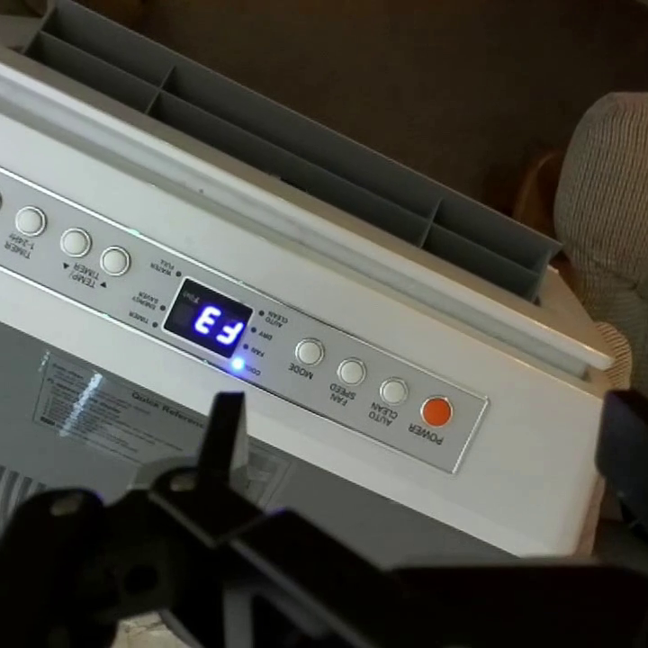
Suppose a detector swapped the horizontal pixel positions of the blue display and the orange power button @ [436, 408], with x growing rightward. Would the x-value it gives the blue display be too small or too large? too large
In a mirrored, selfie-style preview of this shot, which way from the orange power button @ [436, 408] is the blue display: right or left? right
